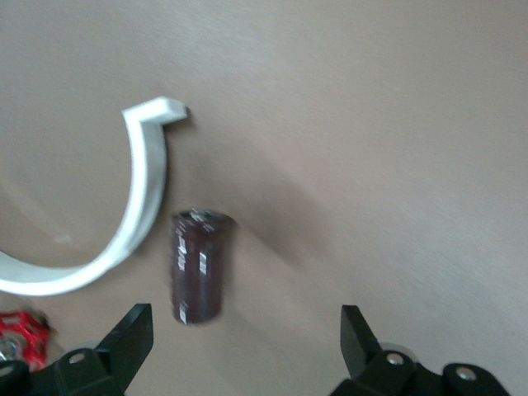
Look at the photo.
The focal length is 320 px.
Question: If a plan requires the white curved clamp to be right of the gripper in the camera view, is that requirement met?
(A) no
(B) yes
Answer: A

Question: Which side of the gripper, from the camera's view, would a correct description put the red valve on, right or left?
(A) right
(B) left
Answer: B

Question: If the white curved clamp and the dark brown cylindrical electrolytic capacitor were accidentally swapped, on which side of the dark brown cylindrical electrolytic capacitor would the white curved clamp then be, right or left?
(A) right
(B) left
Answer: A

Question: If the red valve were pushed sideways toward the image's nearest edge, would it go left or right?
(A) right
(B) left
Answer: B

